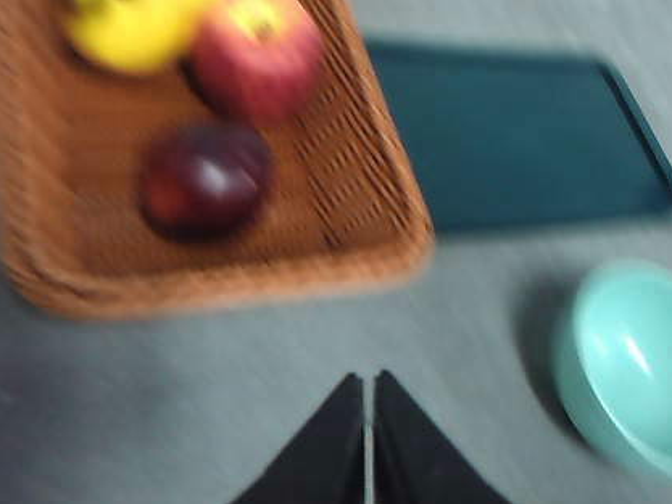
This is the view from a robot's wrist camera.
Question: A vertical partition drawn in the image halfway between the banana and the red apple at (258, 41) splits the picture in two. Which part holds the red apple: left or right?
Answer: right

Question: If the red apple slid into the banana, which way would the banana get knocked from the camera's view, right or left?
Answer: left

